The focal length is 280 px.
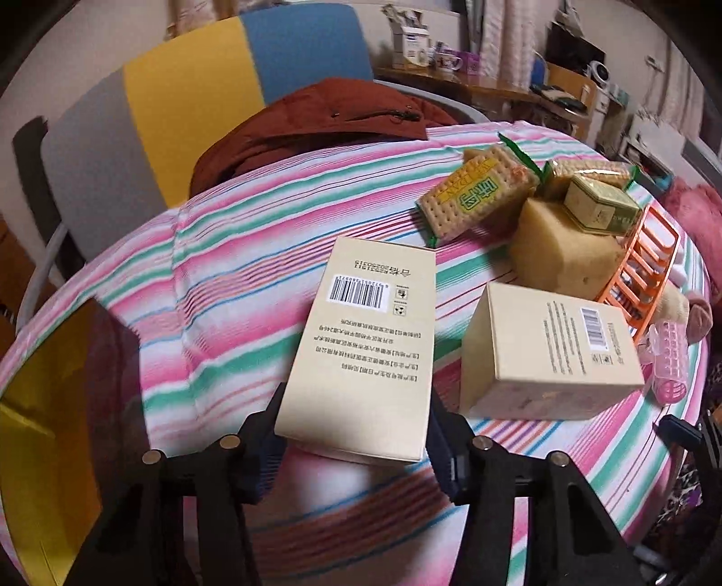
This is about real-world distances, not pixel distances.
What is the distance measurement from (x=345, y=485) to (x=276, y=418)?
6.1 centimetres

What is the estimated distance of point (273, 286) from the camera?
19.0 cm

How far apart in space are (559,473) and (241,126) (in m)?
0.56

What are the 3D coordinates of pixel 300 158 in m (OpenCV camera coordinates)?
(-0.069, -0.199, 0.309)

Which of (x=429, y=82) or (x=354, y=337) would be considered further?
(x=429, y=82)

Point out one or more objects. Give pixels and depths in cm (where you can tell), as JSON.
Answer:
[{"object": "gold-lined dark container", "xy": [41, 428]}, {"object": "long beige box", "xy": [366, 343], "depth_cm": 9.7}, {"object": "red jacket", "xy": [316, 122], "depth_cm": 31.4}, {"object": "orange rack", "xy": [641, 266]}, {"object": "green tin", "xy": [600, 208]}, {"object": "yellow sponge", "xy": [560, 253], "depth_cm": 12.7}]

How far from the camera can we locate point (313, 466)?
0.400 ft

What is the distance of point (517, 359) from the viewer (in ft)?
0.31

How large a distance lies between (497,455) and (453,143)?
0.40 m

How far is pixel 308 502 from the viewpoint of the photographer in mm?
112

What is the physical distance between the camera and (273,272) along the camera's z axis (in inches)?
7.78

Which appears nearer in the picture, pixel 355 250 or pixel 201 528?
pixel 201 528

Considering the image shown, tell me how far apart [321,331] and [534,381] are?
0.279ft

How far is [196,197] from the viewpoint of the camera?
291 mm

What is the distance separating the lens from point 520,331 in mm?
102

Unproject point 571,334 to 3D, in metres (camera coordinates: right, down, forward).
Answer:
(0.100, 0.009, 0.099)

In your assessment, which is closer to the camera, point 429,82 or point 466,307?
point 466,307

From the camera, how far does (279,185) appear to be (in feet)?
0.89
